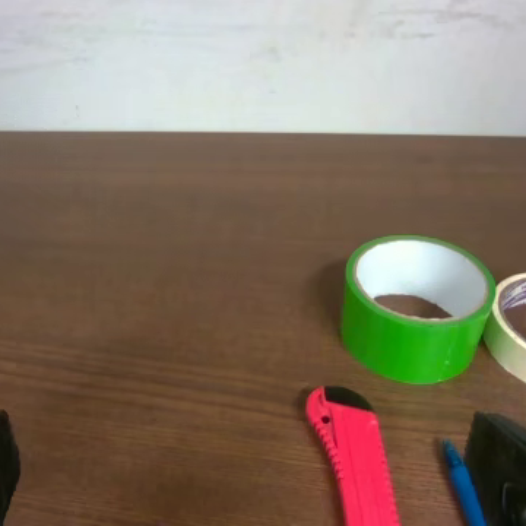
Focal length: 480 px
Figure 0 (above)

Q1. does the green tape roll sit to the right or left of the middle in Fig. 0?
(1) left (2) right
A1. (2) right

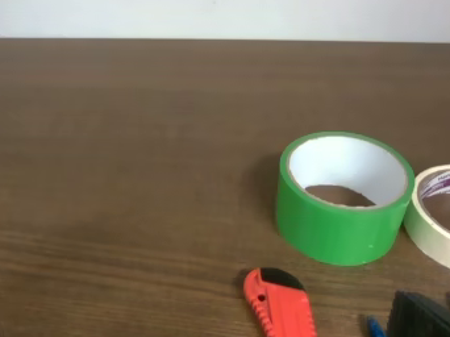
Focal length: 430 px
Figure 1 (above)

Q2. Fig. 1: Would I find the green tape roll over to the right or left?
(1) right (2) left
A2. (1) right

